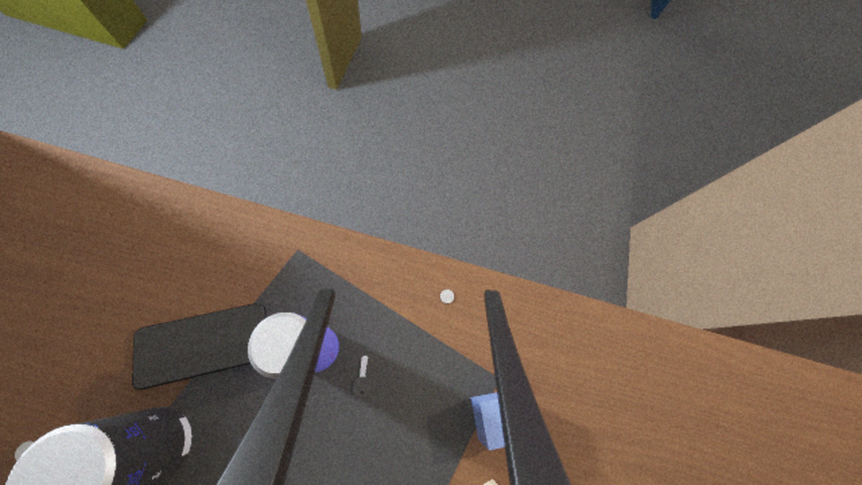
Advance the TCP 9cm along its approach direction: would it remain short of the coin at pixel 447,297?
Yes
Is the can at pixel 108,451 at a distance of less than 20cm from the tips of the gripper fingers?
No
distance gripper fingertips→the phone? Tell me briefly.
Around 36.3cm to the phone.
